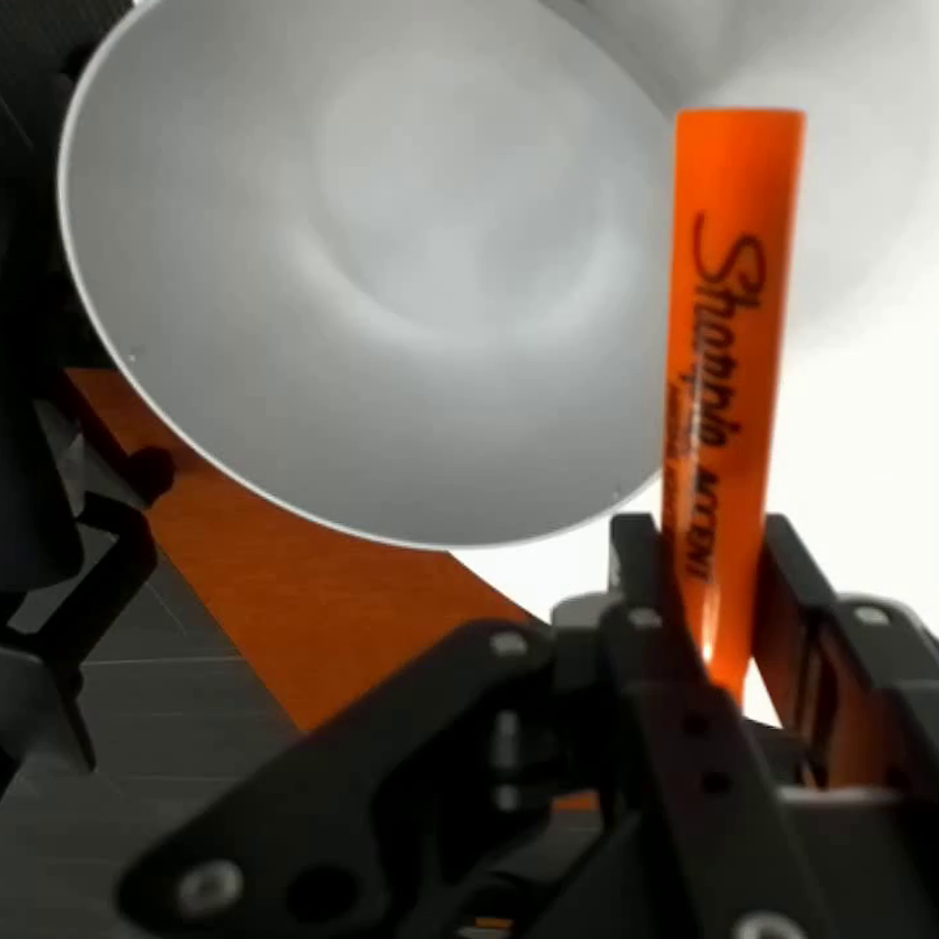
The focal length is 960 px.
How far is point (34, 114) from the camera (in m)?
1.096
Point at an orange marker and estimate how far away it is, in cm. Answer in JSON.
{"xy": [728, 365], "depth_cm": 14.1}
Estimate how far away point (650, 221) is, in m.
0.279
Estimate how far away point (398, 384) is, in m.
0.327
